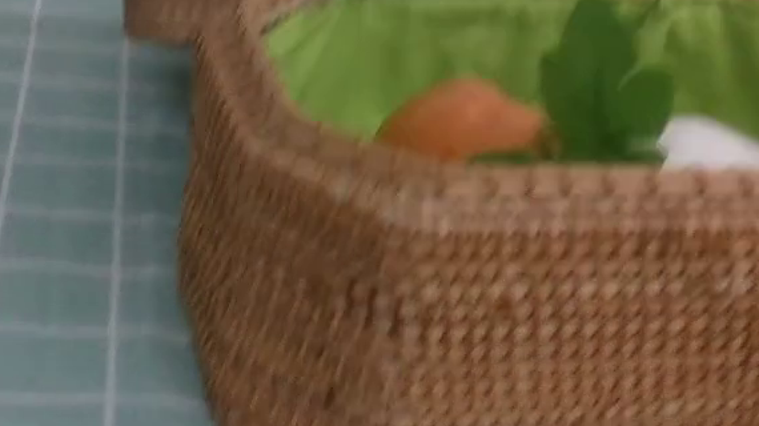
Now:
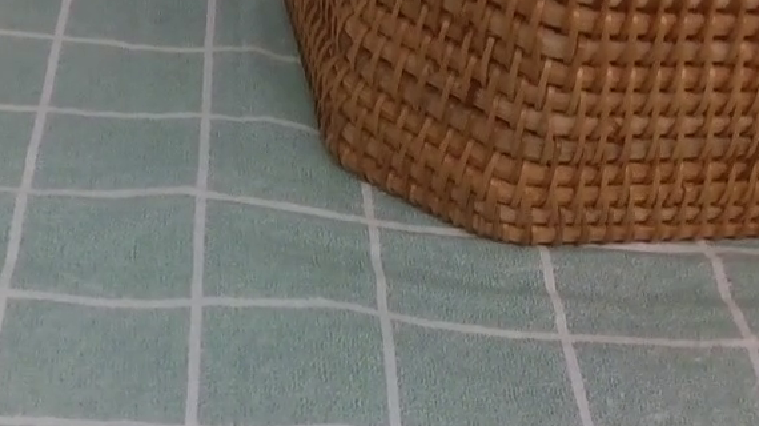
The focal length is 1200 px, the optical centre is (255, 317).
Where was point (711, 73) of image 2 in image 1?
[522, 383]
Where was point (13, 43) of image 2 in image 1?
out of view
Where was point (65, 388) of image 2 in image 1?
out of view
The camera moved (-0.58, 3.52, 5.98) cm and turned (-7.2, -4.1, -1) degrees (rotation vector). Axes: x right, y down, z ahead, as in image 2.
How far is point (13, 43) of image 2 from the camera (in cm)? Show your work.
In image 1: out of view, so can't triangulate
Estimated depth ≈ 37.9 cm
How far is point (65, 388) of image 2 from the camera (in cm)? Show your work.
In image 1: out of view, so can't triangulate
Estimated depth ≈ 28.1 cm
